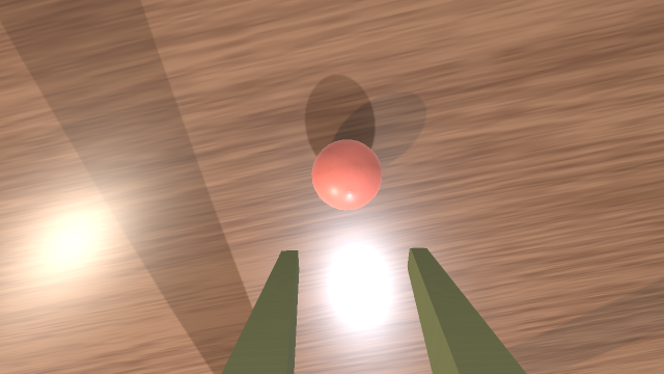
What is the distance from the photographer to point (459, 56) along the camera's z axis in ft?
0.694

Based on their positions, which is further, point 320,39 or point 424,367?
point 424,367

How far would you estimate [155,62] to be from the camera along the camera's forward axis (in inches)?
8.19

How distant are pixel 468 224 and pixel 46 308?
1.030ft

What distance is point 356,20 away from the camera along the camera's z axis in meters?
0.201

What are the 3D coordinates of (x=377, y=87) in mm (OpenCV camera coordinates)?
(25, -55, 218)

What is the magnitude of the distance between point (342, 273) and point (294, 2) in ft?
0.592

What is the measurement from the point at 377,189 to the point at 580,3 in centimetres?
14.1

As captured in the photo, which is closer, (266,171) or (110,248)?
(266,171)

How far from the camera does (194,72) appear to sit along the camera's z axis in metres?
0.211

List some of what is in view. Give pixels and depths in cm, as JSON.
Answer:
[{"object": "ball", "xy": [347, 175], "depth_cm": 20.2}]

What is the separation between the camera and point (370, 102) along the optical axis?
8.75 inches

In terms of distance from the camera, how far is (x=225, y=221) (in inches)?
10.19

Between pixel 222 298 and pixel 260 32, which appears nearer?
pixel 260 32

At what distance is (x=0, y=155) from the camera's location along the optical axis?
231mm

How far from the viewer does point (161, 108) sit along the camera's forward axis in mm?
220

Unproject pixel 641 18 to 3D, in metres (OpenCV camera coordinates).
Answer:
(0.162, -0.088, 0.205)

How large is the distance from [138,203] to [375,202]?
15.2 centimetres
